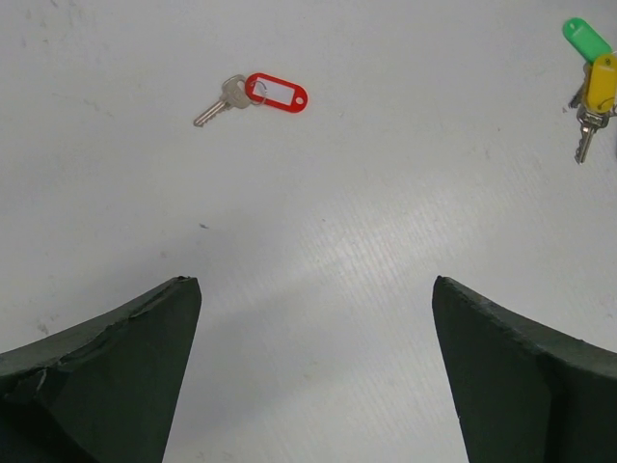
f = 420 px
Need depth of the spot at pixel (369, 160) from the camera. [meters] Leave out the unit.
0.323
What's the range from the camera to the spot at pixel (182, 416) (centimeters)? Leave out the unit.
30.2
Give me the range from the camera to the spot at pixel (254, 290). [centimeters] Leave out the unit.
31.1
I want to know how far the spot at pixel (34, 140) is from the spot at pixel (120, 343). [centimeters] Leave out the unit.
28.7
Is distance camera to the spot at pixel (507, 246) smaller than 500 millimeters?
yes
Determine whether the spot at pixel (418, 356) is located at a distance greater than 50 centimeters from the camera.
no
